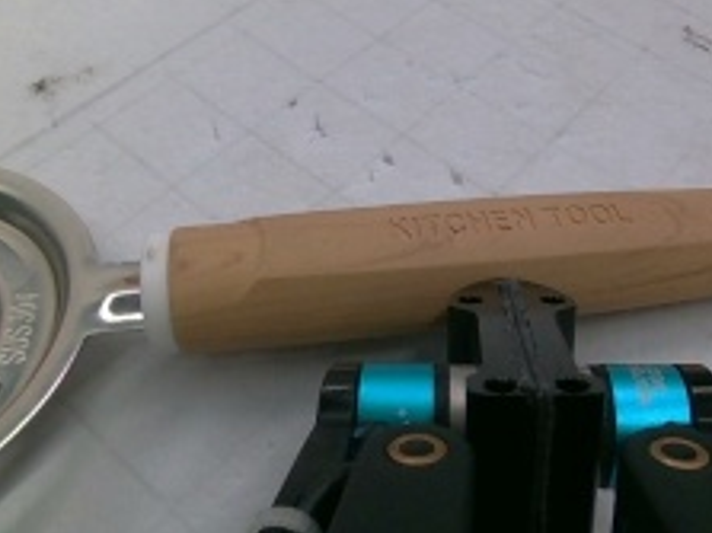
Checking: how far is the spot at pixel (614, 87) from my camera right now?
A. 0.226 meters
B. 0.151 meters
B. 0.151 meters
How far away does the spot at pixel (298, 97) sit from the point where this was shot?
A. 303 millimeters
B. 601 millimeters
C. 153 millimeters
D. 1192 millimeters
C. 153 millimeters
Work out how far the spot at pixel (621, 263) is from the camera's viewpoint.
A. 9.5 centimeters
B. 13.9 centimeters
A. 9.5 centimeters
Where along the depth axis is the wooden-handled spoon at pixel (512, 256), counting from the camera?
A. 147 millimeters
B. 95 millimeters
B. 95 millimeters
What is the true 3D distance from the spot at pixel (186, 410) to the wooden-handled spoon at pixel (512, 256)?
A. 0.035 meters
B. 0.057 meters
B. 0.057 meters
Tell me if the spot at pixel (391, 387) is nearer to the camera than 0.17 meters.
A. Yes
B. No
A. Yes
